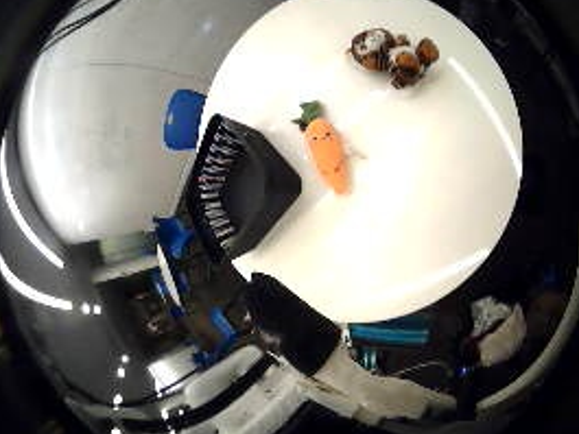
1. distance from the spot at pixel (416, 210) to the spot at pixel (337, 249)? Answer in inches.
approximately 7.1 inches
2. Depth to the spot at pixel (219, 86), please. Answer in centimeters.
approximately 54.9 centimeters
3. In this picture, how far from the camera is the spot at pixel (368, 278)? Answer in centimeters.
approximately 32.0 centimeters
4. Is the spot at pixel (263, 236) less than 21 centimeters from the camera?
no
